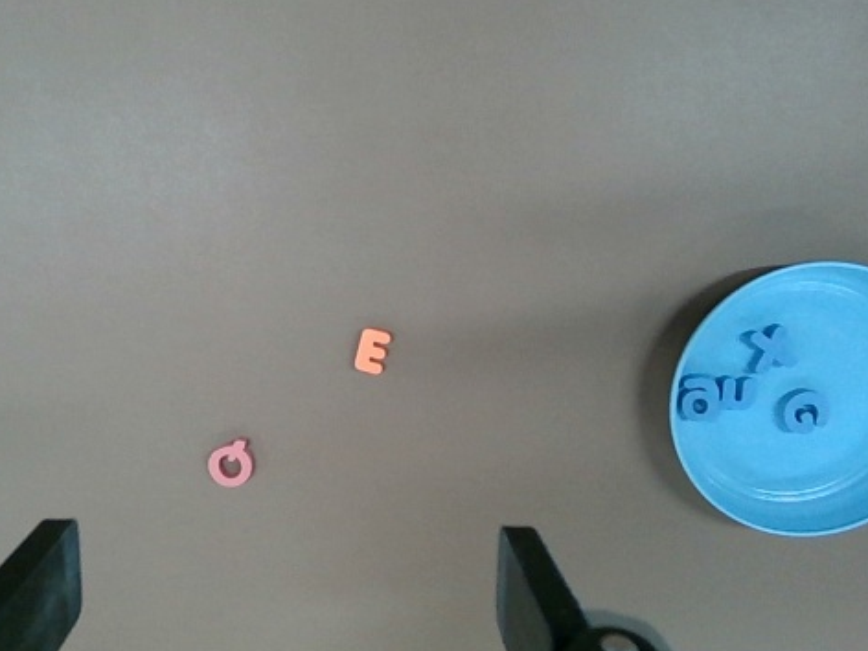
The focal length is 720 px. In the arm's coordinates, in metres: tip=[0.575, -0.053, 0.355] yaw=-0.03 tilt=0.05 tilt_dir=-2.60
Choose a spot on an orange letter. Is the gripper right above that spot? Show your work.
Orange letter: at (368, 361)
Going straight down, the gripper lands at: (343, 318)
Offset right in the picture ≈ 0.018 m
Offset up in the picture ≈ -0.031 m
Picture right, in the arm's axes = (cos(yaw), sin(yaw)) = (cos(-0.03), sin(-0.03)) = (1.000, -0.030)
Picture up, in the arm's axes = (-sin(yaw), cos(yaw)) = (0.030, 1.000)
Move = offset right · picture right + offset up · picture up = 0.018 · (1.000, -0.030) + (-0.031) · (0.030, 1.000) = (0.017, -0.032) m
Target = tip + move = (0.575, -0.053) + (0.017, -0.032) = (0.592, -0.085) m
Distance to move = √(0.017² + (-0.032)²) = 0.036 m
Lined up (within 0.02 m)? 0.036 ≥ 0.02, so no
